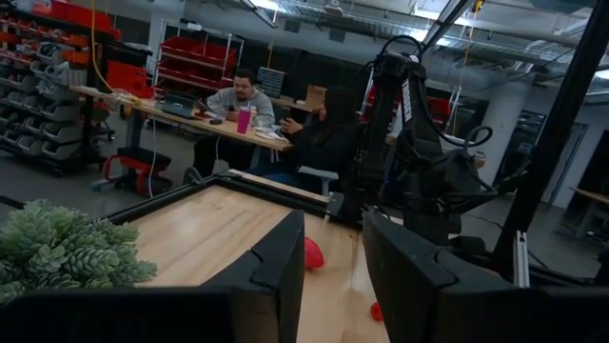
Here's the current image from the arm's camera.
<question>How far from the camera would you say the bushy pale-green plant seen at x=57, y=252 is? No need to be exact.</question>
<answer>The bushy pale-green plant seen at x=57, y=252 sits about 0.22 m away.</answer>
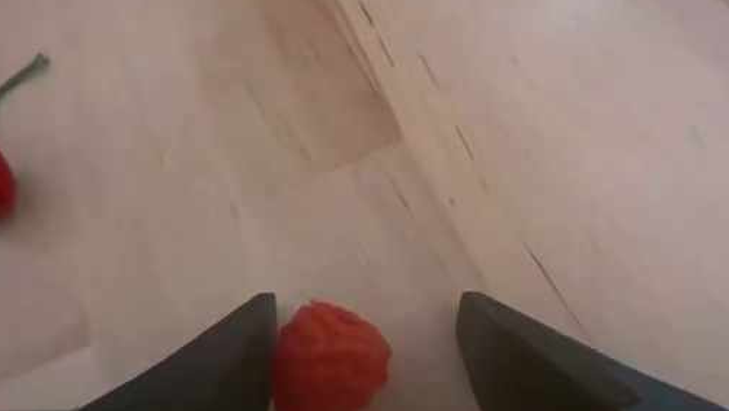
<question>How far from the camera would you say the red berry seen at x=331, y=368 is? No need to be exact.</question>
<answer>The red berry seen at x=331, y=368 sits about 0.09 m away.</answer>
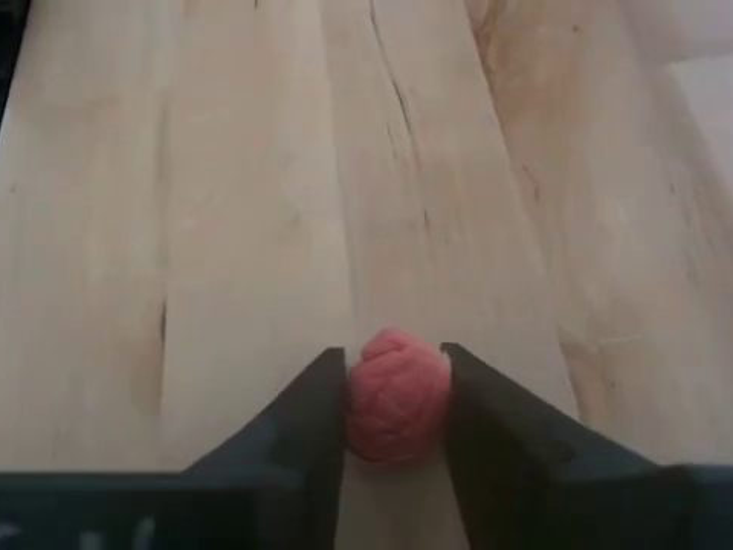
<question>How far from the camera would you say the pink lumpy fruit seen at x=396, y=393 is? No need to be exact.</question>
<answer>The pink lumpy fruit seen at x=396, y=393 sits about 0.09 m away.</answer>
